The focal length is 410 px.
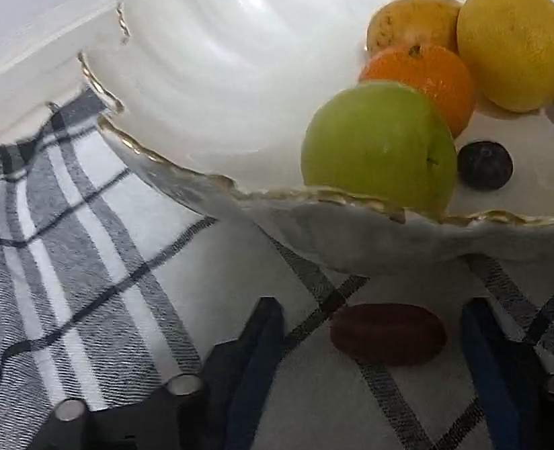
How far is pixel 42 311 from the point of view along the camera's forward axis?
0.157m

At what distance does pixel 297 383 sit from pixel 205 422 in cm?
5.1

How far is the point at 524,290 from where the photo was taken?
0.398 ft

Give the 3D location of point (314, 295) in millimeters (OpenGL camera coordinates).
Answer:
(12, -24, -139)

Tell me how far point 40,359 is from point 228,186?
121 mm

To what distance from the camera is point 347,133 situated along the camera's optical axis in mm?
106

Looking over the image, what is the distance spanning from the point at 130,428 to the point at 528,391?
8.4 centimetres

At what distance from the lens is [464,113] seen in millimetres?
141

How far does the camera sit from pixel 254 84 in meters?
0.208

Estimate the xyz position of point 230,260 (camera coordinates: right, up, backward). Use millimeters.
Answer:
(-18, -13, -155)

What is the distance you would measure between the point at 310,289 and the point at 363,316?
0.086ft

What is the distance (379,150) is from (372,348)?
0.187ft

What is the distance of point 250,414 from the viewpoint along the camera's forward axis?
8.8cm

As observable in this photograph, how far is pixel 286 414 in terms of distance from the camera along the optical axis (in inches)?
4.59

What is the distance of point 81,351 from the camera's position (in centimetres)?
14.4

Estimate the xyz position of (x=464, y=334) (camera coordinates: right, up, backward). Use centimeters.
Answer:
(5.1, -3.2, -10.4)

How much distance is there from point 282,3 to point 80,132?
0.481ft

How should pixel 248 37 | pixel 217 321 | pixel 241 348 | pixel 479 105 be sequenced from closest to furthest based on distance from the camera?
1. pixel 241 348
2. pixel 217 321
3. pixel 479 105
4. pixel 248 37

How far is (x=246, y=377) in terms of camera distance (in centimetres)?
9.0

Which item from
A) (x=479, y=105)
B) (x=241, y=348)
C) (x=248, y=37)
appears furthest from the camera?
(x=248, y=37)

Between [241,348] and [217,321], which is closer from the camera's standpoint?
[241,348]

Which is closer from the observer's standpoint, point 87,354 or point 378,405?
point 378,405
